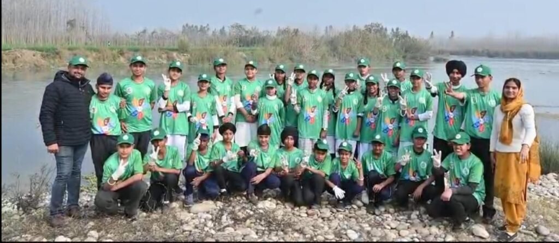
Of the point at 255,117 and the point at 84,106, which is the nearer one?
the point at 84,106

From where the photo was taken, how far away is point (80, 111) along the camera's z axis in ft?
15.5

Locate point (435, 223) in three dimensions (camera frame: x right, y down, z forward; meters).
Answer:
(1.49, 0.97, 5.20)

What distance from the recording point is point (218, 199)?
5.68 meters

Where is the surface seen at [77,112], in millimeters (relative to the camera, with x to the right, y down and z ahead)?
(-1752, -80, 4719)

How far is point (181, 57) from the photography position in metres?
30.4

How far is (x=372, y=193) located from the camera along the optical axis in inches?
221

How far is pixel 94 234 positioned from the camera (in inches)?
182

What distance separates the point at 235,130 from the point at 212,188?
64cm

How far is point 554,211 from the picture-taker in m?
6.34

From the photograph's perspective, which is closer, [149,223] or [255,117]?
[149,223]

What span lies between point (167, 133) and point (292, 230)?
1771mm

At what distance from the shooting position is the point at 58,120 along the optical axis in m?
4.66

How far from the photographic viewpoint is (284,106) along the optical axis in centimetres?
623

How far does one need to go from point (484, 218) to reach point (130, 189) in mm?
3343

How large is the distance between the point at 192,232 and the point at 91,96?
155 cm

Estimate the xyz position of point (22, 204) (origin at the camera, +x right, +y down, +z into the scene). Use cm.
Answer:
(-255, 82, 540)

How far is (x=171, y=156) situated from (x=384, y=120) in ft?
7.39

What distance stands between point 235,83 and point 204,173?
1.31 meters

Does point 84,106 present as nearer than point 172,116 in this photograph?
Yes

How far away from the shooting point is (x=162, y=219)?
5.05 m
